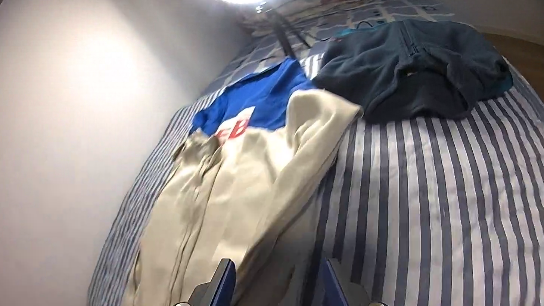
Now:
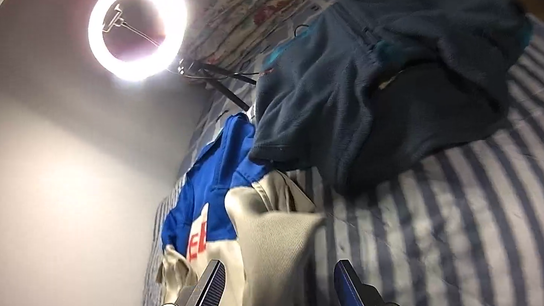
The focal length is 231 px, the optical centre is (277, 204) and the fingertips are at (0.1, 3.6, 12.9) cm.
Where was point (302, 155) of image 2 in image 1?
[348, 91]
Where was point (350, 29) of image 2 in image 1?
[403, 40]
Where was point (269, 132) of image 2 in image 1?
[332, 71]
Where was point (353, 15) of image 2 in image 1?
[408, 34]
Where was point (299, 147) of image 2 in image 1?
[348, 86]
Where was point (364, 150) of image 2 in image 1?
[387, 99]
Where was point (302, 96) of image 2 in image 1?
[360, 61]
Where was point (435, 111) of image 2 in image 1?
[431, 95]
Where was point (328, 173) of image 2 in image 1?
[362, 104]
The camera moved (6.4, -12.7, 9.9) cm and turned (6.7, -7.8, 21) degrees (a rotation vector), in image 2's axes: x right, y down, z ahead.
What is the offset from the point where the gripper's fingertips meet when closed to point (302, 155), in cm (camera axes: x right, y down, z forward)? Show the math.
Same point in image 1: (348, 91)
Lens distortion: too large to triangulate
Depth ≈ 22.7 cm
Right of the camera ≈ 2.5 cm
Down from the camera ≈ -5.0 cm
From the fingertips = (right, down, depth) - fingertips = (2.5, -5.0, 22.7) - (0.1, 3.6, 12.9) = (2.4, -8.6, 9.8) cm
Between the fingers? no
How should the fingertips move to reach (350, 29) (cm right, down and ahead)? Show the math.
Same point in image 1: (403, 40)
Lens distortion: too large to triangulate
Depth ≈ 18.2 cm
Right of the camera ≈ 7.7 cm
Down from the camera ≈ -18.5 cm
From the fingertips = (right, down, depth) - fingertips = (7.7, -18.5, 18.2) - (0.1, 3.6, 12.9) = (7.6, -22.1, 5.3) cm
Between the fingers? no
